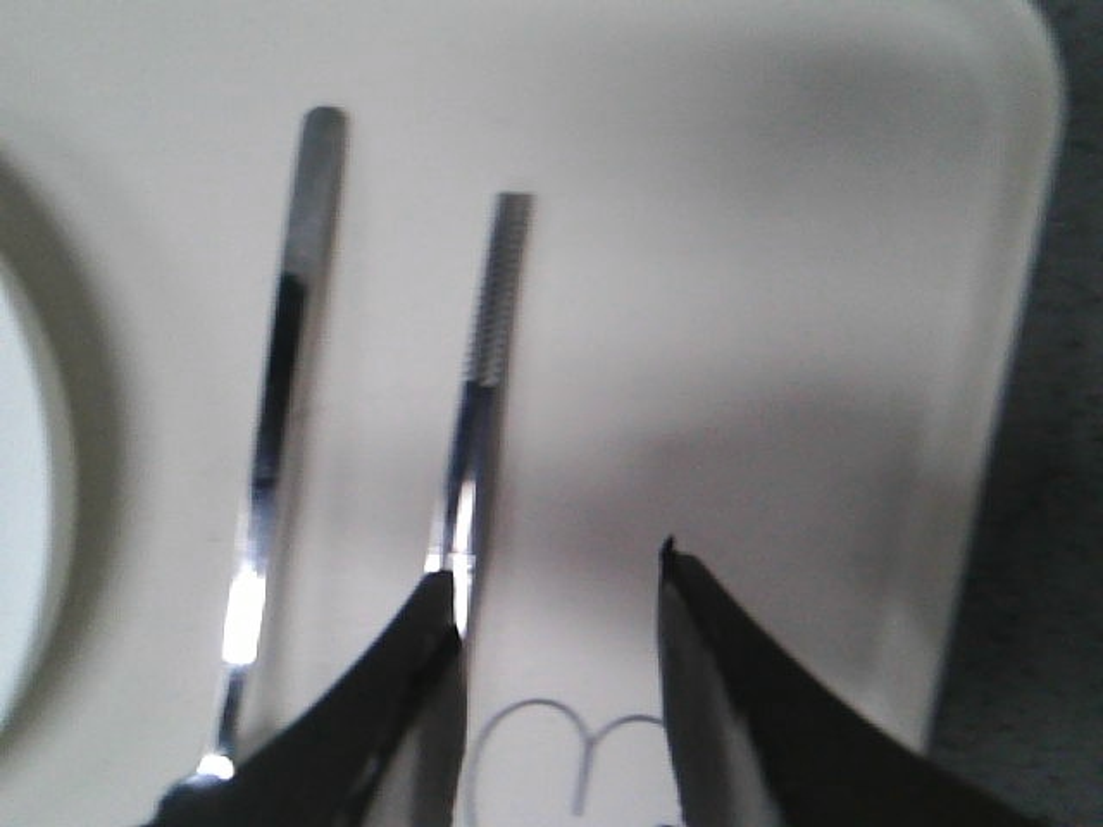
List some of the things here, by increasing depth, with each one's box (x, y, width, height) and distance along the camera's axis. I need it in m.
1. white plastic tray: [0, 0, 1062, 827]; 0.175 m
2. metal rod: [426, 193, 107, 443]; 0.183 m
3. metal rod: [193, 107, 153, 673]; 0.185 m

